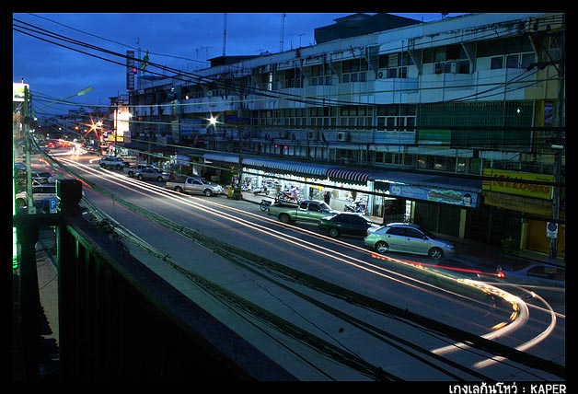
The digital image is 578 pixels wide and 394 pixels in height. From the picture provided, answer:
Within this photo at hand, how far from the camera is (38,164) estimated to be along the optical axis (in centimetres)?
4247

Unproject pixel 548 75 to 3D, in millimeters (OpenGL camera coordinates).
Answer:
(8430, 3968, -15648)

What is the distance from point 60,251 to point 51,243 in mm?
16044

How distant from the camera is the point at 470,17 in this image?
1806 cm

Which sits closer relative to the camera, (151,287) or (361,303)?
(151,287)

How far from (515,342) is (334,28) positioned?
23.0m

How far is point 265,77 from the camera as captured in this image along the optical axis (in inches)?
1193

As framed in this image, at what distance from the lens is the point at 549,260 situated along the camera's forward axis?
14250 millimetres

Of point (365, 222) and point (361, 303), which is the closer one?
point (361, 303)

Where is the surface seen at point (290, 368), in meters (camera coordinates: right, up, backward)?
(0.02, -2.76, -7.72)

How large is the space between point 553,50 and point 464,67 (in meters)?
3.93

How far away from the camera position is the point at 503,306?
11320 mm

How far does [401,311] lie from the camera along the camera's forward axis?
2.27 metres

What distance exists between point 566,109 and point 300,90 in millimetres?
24437

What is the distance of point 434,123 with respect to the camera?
1950 centimetres

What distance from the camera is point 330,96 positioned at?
23.2 meters

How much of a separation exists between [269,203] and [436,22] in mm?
10674

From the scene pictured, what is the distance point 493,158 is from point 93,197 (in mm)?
19613

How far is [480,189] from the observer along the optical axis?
1709 centimetres

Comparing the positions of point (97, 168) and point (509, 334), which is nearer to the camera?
point (509, 334)

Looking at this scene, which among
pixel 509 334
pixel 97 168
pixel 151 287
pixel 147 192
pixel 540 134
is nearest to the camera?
pixel 151 287

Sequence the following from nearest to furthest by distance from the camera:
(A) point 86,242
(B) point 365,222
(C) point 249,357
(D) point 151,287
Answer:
(C) point 249,357 < (D) point 151,287 < (A) point 86,242 < (B) point 365,222

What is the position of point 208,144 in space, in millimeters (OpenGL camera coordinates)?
(-6149, 3970, -36719)
